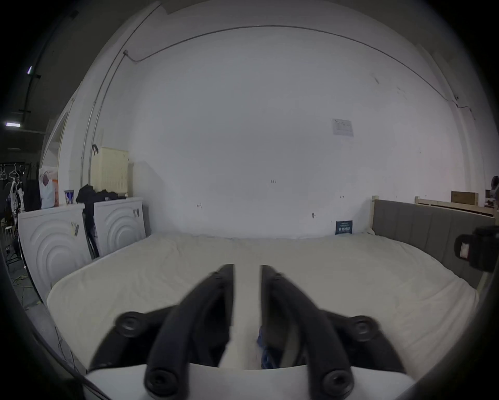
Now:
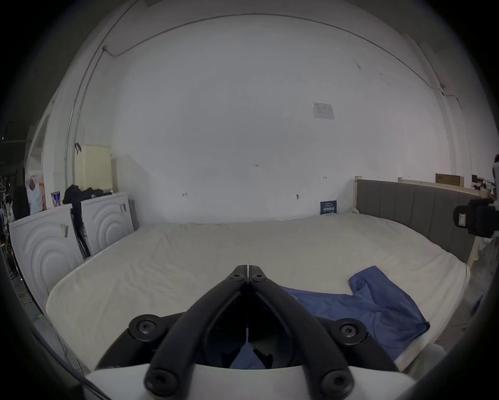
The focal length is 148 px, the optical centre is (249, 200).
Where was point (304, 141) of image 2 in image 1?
[322, 158]
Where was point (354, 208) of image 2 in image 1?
[370, 229]
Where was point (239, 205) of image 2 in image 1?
[253, 220]
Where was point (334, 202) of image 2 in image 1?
[350, 222]
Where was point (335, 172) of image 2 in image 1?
[352, 191]
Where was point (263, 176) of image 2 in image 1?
[279, 193]
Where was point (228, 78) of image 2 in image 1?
[247, 91]
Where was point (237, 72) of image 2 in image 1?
[256, 85]
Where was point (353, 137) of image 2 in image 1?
[371, 155]
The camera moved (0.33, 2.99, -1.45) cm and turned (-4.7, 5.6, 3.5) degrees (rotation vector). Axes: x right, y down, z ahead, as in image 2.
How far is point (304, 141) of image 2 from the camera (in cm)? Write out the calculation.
In image 1: (322, 158)
Lens distortion: too large to triangulate
Depth: about 115.9 cm
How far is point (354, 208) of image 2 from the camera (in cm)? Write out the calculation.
In image 1: (370, 229)
Lens distortion: too large to triangulate
Depth: about 114.9 cm
